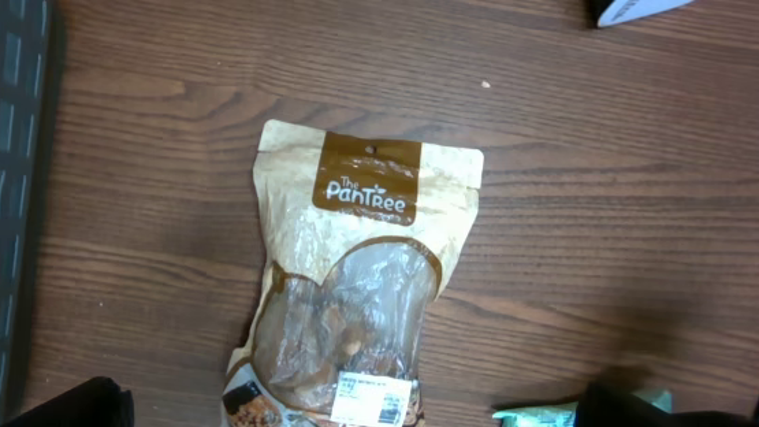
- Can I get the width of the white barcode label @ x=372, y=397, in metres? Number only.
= 0.049
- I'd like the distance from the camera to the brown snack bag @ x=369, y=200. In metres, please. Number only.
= 0.298
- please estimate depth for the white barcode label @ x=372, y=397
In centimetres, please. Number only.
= 29.5
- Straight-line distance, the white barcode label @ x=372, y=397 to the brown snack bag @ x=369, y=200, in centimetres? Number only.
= 13.1
